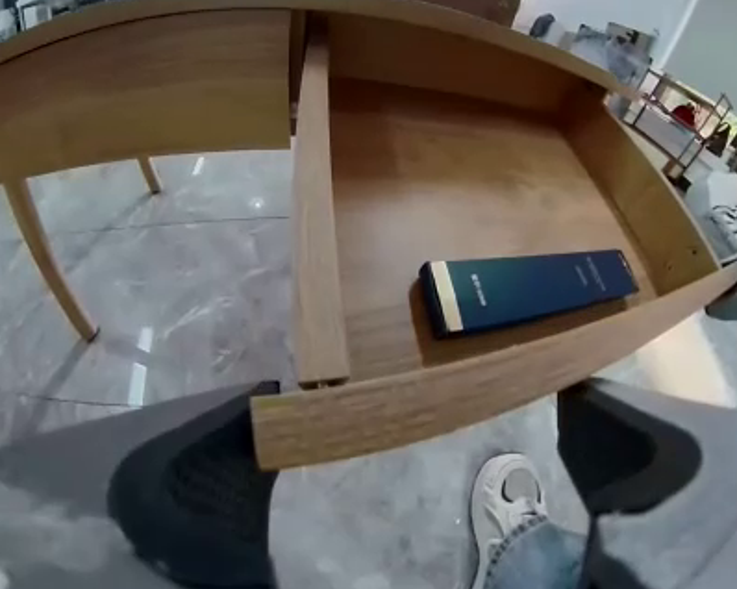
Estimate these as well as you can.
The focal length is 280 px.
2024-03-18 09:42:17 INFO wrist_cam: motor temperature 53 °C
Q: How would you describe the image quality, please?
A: Slightly soft, with wide-angle distortion.
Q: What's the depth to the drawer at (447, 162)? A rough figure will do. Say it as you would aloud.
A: two hundred seven millimetres
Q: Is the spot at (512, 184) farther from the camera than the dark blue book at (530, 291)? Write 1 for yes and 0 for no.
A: 1
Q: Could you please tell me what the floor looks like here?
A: The floor is a shiny, pale grey surface with a marble-like pattern.
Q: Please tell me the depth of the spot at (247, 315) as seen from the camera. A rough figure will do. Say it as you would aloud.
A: four hundred seventy-five millimetres
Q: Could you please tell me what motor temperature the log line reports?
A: 53 °C
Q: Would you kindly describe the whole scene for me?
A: A wooden desk stands on a glossy grey floor with one drawer pulled open, and a slim dark blue box-like item with a pale band at one end lies inside it. Dark gripper fingers reach in from the lower edge on both sides, and a person's light-coloured shoe and blue jeans are visible below. Some blurred furniture and other items can be seen in the background.
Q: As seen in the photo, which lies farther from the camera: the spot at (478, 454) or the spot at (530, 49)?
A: the spot at (478, 454)
